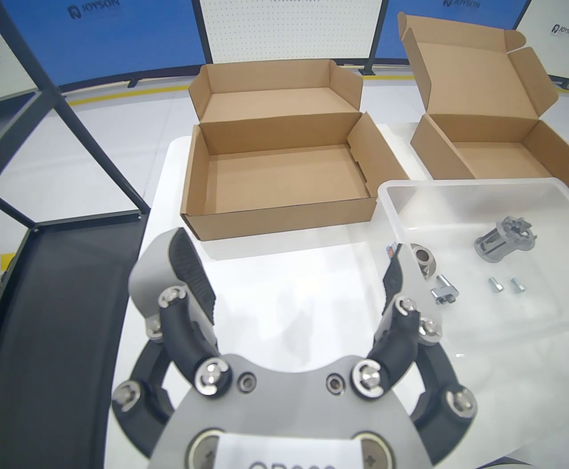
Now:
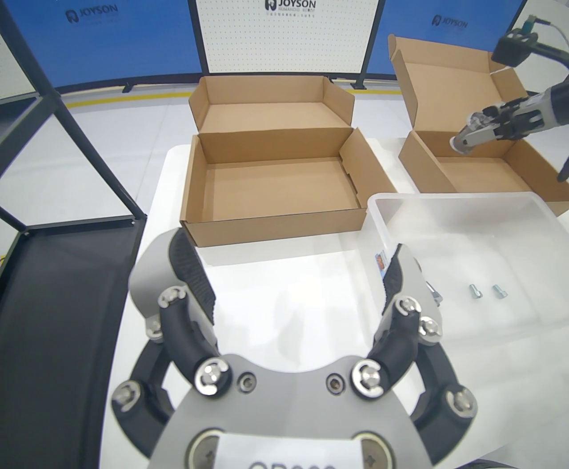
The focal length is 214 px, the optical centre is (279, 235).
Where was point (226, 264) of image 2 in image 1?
[230, 258]
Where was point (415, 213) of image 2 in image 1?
[430, 201]
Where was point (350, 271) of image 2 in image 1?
[359, 264]
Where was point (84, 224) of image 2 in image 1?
[90, 220]
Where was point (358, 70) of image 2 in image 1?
[366, 55]
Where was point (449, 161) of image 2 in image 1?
[465, 146]
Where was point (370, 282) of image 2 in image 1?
[380, 276]
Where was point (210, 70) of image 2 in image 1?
[214, 61]
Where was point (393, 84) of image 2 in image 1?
[404, 69]
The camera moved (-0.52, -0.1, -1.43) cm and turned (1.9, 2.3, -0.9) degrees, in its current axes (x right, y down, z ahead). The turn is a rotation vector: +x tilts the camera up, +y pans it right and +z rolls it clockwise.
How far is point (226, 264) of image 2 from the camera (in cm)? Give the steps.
In image 1: (230, 258)
Lens distortion: small
Corrected for the turn = (230, 258) rotated by (-1.9, -2.3, 0.9) degrees = (220, 265)
Disparity in x = 220 - 226 = -6 px, too small to triangulate
Estimated depth: about 31.6 cm
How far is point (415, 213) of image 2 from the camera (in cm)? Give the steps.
In image 1: (430, 201)
Lens distortion: small
Corrected for the turn = (430, 201) rotated by (-1.9, -2.3, 0.9) degrees = (417, 211)
Disparity in x = 417 - 415 = 2 px, too small to triangulate
Estimated depth: about 32.2 cm
